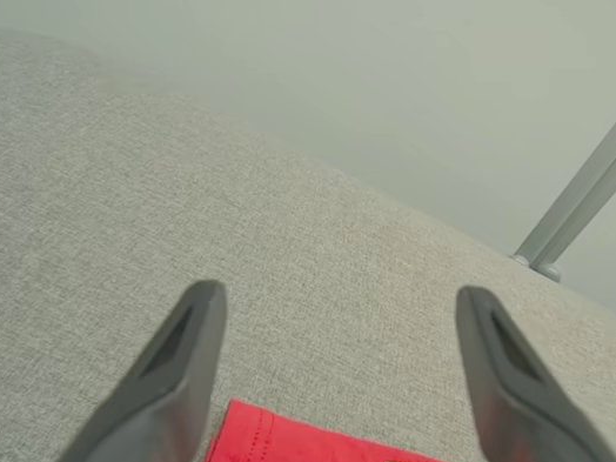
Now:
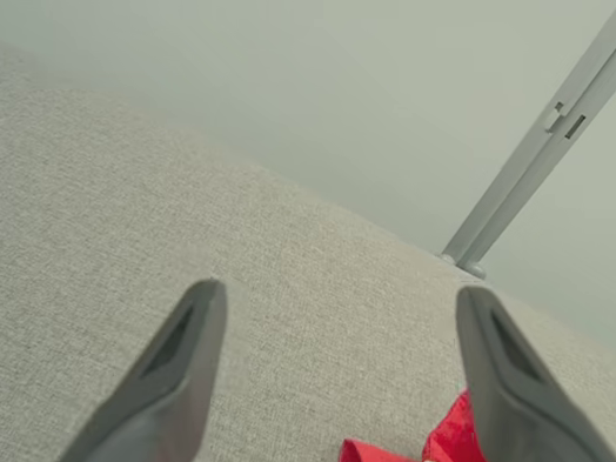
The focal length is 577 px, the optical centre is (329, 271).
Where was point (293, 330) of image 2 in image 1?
[386, 356]
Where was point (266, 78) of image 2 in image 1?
[335, 73]
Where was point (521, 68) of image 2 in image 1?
[608, 58]
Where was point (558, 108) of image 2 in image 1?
out of view
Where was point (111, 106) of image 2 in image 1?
[186, 110]
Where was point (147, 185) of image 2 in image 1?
[228, 196]
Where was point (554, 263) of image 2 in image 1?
out of view
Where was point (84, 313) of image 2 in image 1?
hidden
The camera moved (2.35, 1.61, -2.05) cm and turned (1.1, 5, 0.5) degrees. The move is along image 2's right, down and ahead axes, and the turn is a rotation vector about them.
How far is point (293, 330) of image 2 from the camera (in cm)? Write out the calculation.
Match in image 1: (386, 356)
Lens distortion: small
Corrected for the turn = (386, 356) rotated by (-1.1, -5, -0.5) degrees = (336, 367)
Disparity in x = 336 - 293 = 43 px
Pixels from centre = 336 - 329 = 7 px
Depth = (focal length · move right - pixels from centre · move ahead) / disparity = (577 · 2.35 - 7 · (-2.05)) / 43 = (1355.95 - (-14.35)) / 43 = 1370.3 / 43 = 31.9 cm
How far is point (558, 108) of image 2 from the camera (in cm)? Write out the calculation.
Match in image 1: out of view, so can't triangulate
Depth by eye ≈ 74.5 cm
